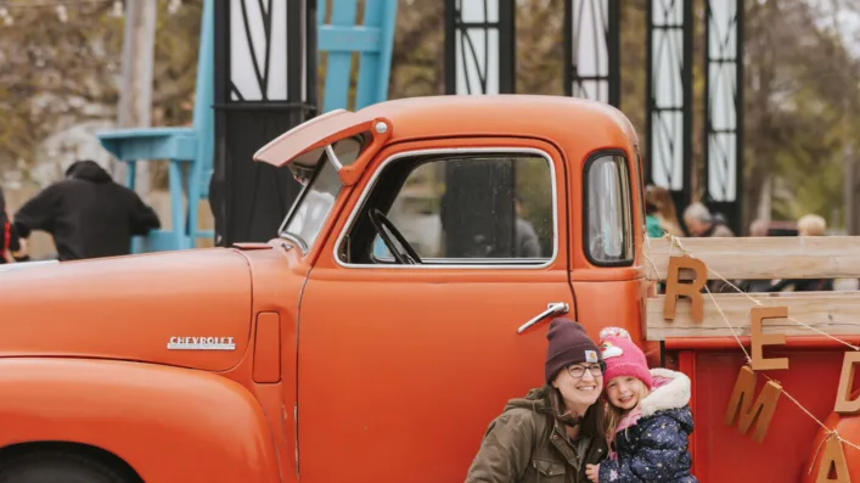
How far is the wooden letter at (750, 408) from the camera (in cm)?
1302.3
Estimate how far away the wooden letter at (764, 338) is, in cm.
1287.6
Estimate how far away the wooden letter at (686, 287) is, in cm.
1291.8
